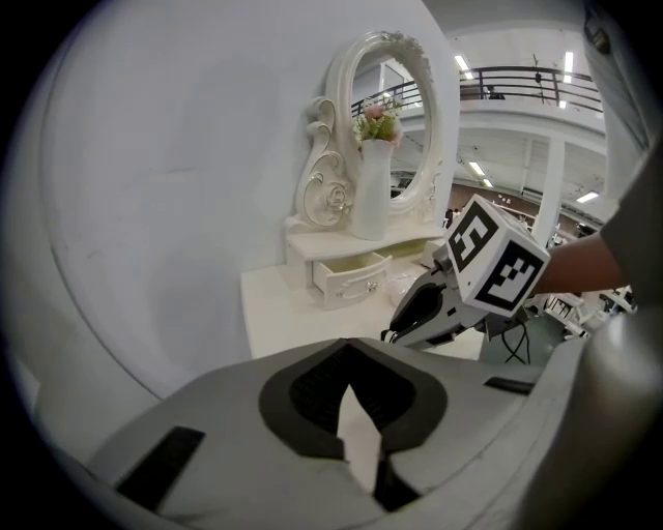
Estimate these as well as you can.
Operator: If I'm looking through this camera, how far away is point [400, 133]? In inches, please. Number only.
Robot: 11
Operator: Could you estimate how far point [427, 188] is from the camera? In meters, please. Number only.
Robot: 0.60
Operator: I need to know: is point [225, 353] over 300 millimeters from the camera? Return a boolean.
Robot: True
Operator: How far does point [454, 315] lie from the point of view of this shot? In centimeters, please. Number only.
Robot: 13
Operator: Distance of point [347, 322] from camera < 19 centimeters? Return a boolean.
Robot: False
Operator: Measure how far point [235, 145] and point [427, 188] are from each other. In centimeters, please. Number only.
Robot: 69
